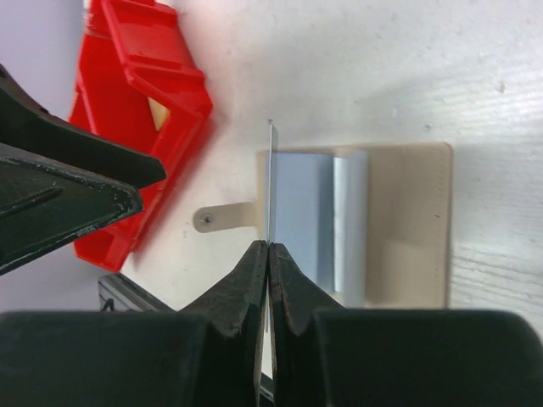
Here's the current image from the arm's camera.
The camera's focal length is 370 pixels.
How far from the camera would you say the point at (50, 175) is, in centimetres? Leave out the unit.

16.5

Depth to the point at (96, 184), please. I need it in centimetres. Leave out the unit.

16.9

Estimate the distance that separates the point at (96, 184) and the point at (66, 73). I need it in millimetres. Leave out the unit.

670

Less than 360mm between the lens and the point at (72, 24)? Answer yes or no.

no

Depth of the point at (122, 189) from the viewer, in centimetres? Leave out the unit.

17.1

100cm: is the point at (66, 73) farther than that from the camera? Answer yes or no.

no

